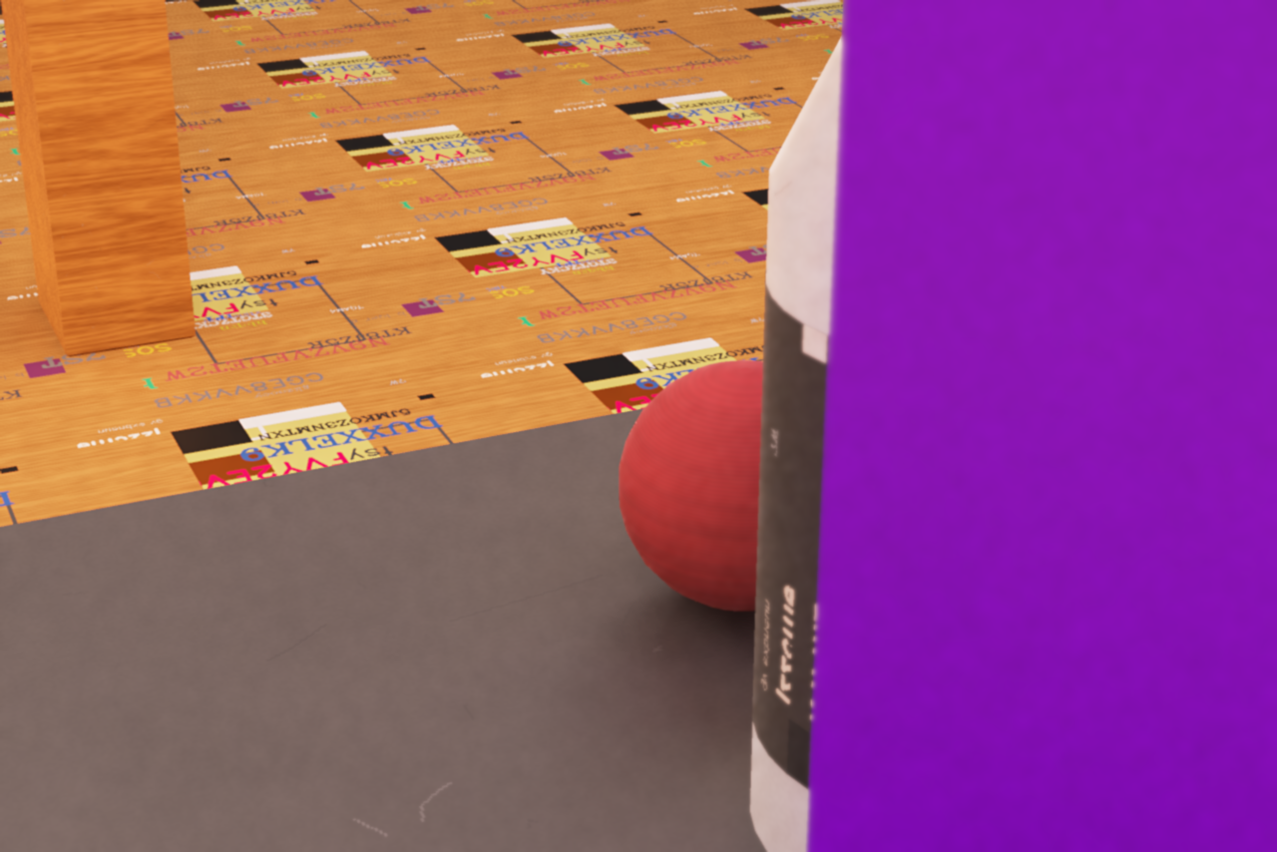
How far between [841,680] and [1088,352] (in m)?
0.041

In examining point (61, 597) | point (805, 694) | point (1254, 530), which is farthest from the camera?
point (61, 597)

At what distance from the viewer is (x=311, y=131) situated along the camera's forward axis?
9.441 feet

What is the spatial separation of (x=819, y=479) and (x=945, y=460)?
3.48 inches

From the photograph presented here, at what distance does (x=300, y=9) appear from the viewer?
11.333 feet

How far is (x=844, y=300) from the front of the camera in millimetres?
170

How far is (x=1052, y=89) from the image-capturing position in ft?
0.501

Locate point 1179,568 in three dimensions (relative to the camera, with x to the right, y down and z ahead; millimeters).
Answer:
(40, 11, 160)

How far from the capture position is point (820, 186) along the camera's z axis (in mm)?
247

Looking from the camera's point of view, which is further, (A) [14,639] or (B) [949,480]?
(A) [14,639]

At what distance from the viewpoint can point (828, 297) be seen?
24.8 cm

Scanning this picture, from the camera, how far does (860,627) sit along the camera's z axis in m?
0.181

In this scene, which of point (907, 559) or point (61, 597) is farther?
point (61, 597)

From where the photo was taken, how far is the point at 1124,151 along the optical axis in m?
0.151

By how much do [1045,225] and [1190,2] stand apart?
2.0 cm

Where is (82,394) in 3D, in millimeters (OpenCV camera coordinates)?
(-544, -31, 2112)

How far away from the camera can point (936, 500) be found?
17.1 centimetres

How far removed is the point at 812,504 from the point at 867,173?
100mm

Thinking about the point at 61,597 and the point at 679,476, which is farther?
the point at 61,597

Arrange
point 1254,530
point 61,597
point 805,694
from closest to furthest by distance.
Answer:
1. point 1254,530
2. point 805,694
3. point 61,597

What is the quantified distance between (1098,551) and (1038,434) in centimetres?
1.0

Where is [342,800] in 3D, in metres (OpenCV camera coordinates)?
(-0.041, 0.052, 0.300)
